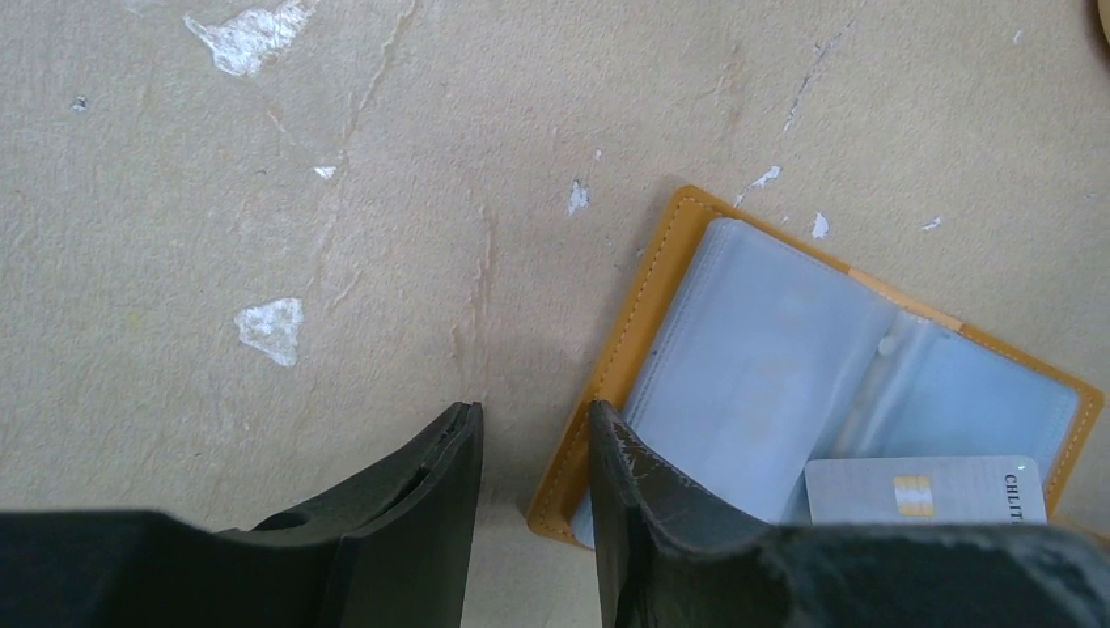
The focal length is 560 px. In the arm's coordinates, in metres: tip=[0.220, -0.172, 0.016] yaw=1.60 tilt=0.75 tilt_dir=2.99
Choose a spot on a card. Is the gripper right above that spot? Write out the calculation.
Card: at (961, 489)
Spot straight below the gripper: (531, 408)
Error right in the image ≈ 0.111 m
Error up in the image ≈ -0.019 m
Image right, in the arm's axes = (cos(yaw), sin(yaw)) = (cos(1.60), sin(1.60)) = (-0.029, 1.000)
Image up, in the arm's axes = (-sin(yaw), cos(yaw)) = (-1.000, -0.029)
Move = error right × image right + error up × image up = 0.111 × (-0.029, 1.000) + (-0.019) × (-1.000, -0.029) = (0.016, 0.112) m
New position = tip + move = (0.220, -0.172) + (0.016, 0.112) = (0.236, -0.060) m
Distance to move = √(0.016² + 0.112²) = 0.113 m
Lined up (within 0.02 m)? 0.113 ≥ 0.02, so no
